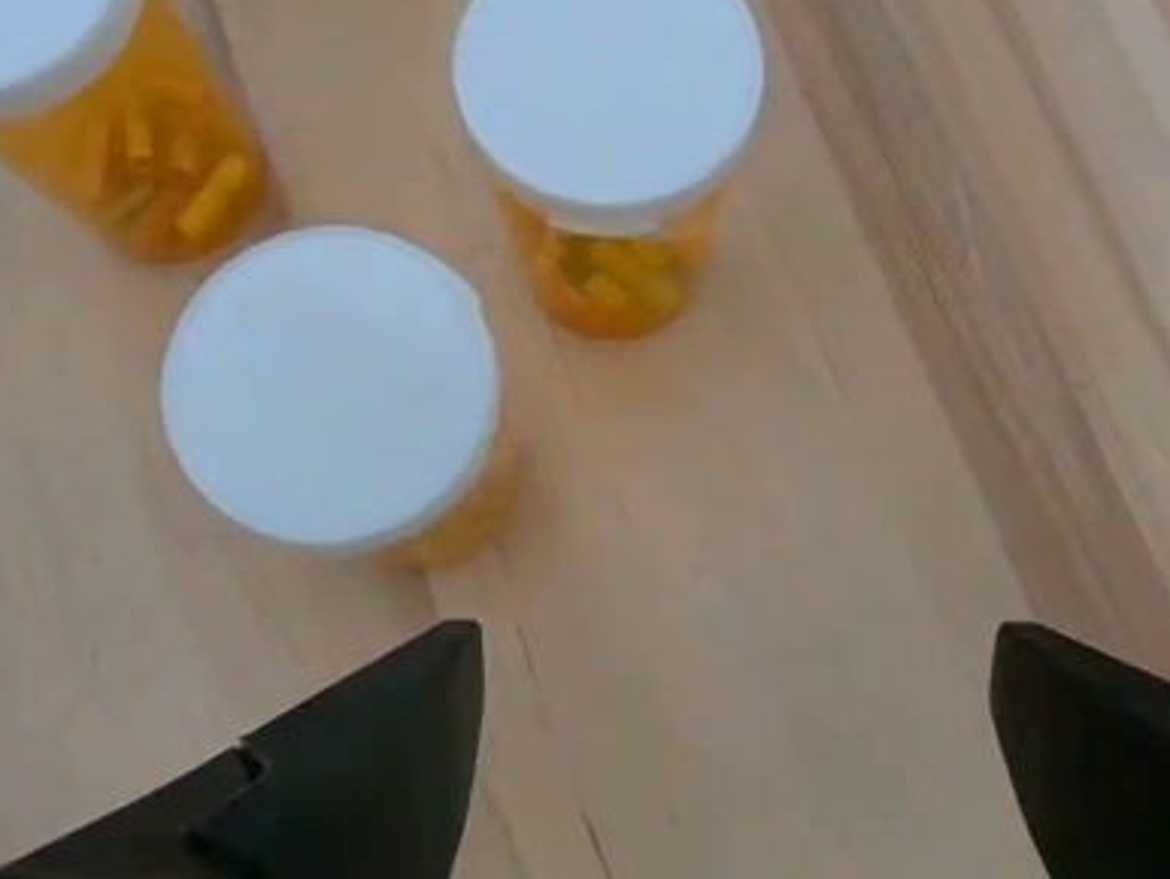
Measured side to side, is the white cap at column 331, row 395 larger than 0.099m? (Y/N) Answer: N
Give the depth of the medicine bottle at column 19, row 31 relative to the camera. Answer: approx. 0.143m
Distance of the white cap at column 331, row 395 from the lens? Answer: approx. 0.132m
